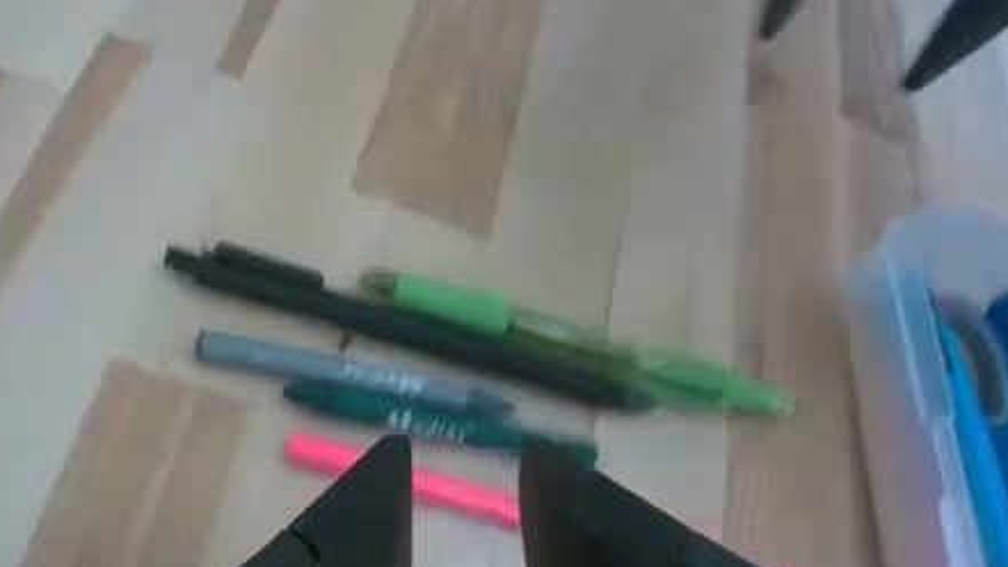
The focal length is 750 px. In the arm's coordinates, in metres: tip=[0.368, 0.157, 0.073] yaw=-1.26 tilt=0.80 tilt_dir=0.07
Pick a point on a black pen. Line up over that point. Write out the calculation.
Black pen: pixel (376, 321)
Going straight down, the gripper lands at: (353, 549)
Error right in the picture ≈ 0.006 m
Error up in the picture ≈ 0.063 m
Picture right, in the arm's axes = (cos(yaw), sin(yaw)) = (cos(-1.26), sin(-1.26)) = (0.306, -0.952)
Picture up, in the arm's axes = (-sin(yaw), cos(yaw)) = (0.952, 0.306)
Move = error right · picture right + error up · picture up = 0.006 · (0.306, -0.952) + 0.063 · (0.952, 0.306) = (0.062, 0.014) m
Goal = tip + move = (0.368, 0.157) + (0.062, 0.014) = (0.430, 0.171) m
Length of the move = √(0.062² + 0.014²) = 0.064 m
Lined up to begin with (within 0.02 m)? 0.064 ≥ 0.02, so no
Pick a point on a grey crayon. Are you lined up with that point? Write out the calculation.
Grey crayon: pixel (222, 348)
Going straight down, the gripper lands at: (353, 549)
Error right in the picture ≈ -0.036 m
Error up in the picture ≈ 0.051 m
Picture right, in the arm's axes = (cos(yaw), sin(yaw)) = (cos(-1.26), sin(-1.26)) = (0.306, -0.952)
Picture up, in the arm's axes = (-sin(yaw), cos(yaw)) = (0.952, 0.306)
Move = error right · picture right + error up · picture up = -0.036 · (0.306, -0.952) + 0.051 · (0.952, 0.306) = (0.038, 0.050) m
Goal = tip + move = (0.368, 0.157) + (0.038, 0.050) = (0.406, 0.207) m
Length of the move = √(0.038² + 0.050²) = 0.063 m
Lined up (within 0.02 m)? 0.063 ≥ 0.02, so no
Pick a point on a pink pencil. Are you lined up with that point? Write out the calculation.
Pink pencil: pixel (318, 456)
Going straight down, the gripper lands at: (353, 549)
Error right in the picture ≈ -0.009 m
Error up in the picture ≈ 0.023 m
Picture right, in the arm's axes = (cos(yaw), sin(yaw)) = (cos(-1.26), sin(-1.26)) = (0.306, -0.952)
Picture up, in the arm's axes = (-sin(yaw), cos(yaw)) = (0.952, 0.306)
Move = error right · picture right + error up · picture up = -0.009 · (0.306, -0.952) + 0.023 · (0.952, 0.306) = (0.019, 0.016) m
Goal = tip + move = (0.368, 0.157) + (0.019, 0.016) = (0.387, 0.173) m
Length of the move = √(0.019² + 0.016²) = 0.025 m
Lined up (within 0.02 m)? 0.025 ≥ 0.02, so no
